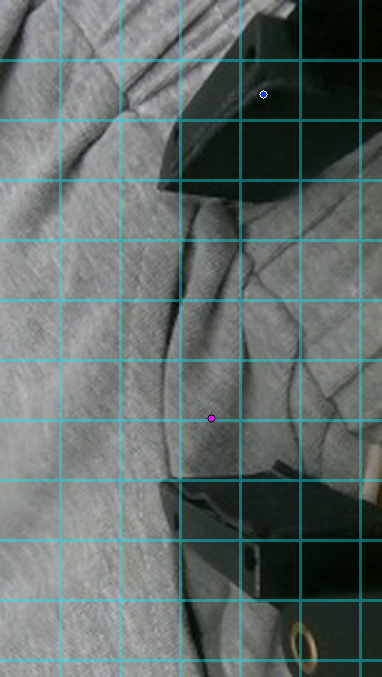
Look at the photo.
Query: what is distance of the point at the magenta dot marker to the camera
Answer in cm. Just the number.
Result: 9.5
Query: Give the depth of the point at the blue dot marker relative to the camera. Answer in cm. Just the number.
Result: 7.2
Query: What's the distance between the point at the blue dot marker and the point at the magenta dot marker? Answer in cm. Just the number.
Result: 5.1
